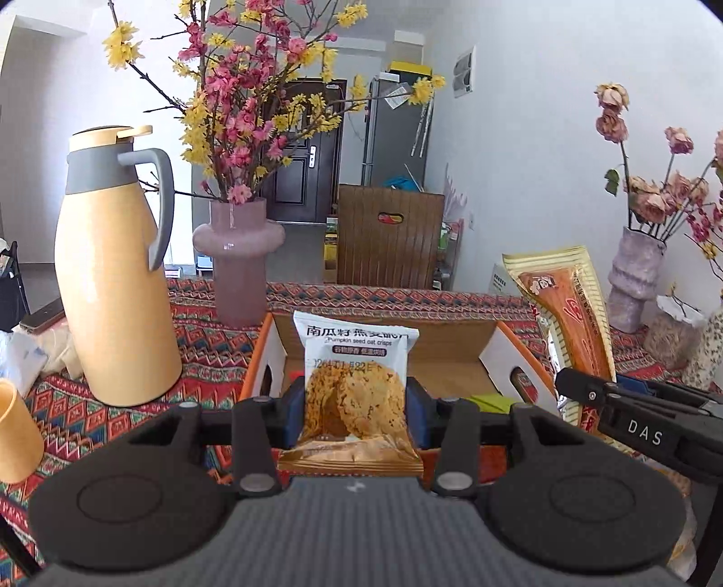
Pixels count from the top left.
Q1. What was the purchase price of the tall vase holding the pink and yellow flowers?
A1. The photo cannot show that.

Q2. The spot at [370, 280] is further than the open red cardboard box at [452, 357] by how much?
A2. The spot at [370, 280] is farther by 819 mm.

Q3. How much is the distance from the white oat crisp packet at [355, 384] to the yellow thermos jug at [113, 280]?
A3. Best guess: 287 mm.

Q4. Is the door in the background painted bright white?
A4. No, the door in the background is dark in colour.

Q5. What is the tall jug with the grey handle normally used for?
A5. It is normally used for keeping drinks hot or cold and pouring them.

